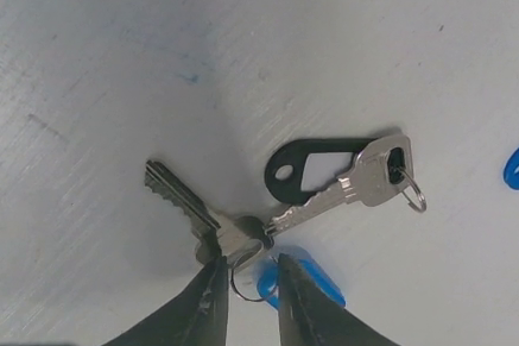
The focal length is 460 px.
How far do the arm's fingertips sit from the dark-tagged key at (331, 169)?
Looks like 39 mm.

What's the sideways correction so the jaws line up with the silver key at (185, 206)?
Just about 19 mm to the left.

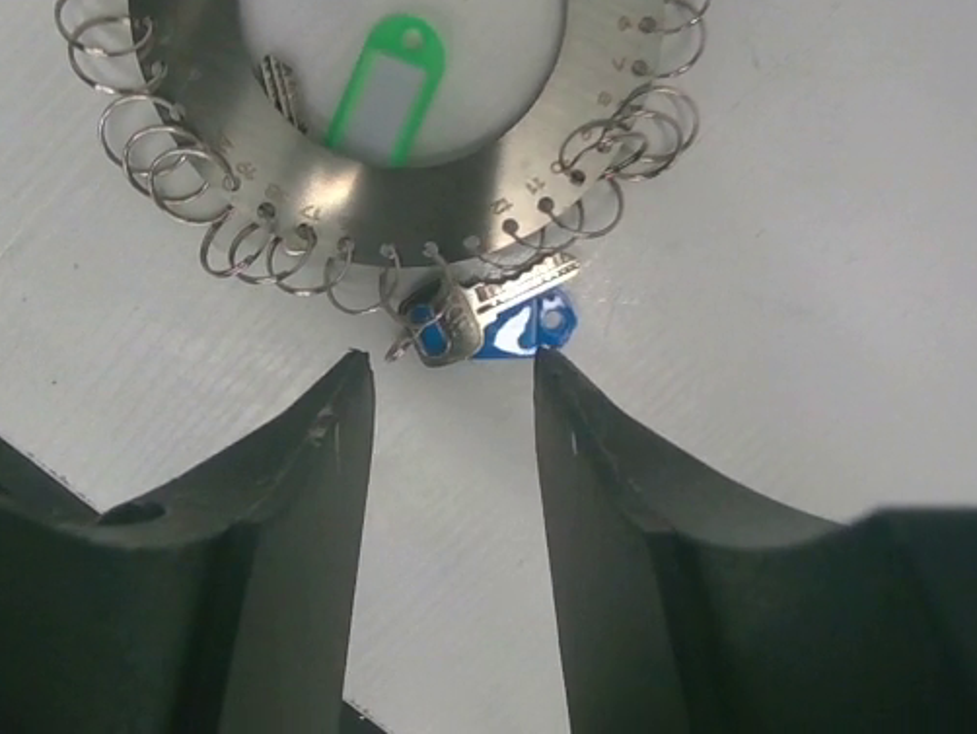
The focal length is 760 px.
How far do the arm's fingertips sit from the green tag?
Looks like 90 mm.

What's the sideways correction so the jaws line up with the blue-tagged key?
Just about 12 mm to the right.

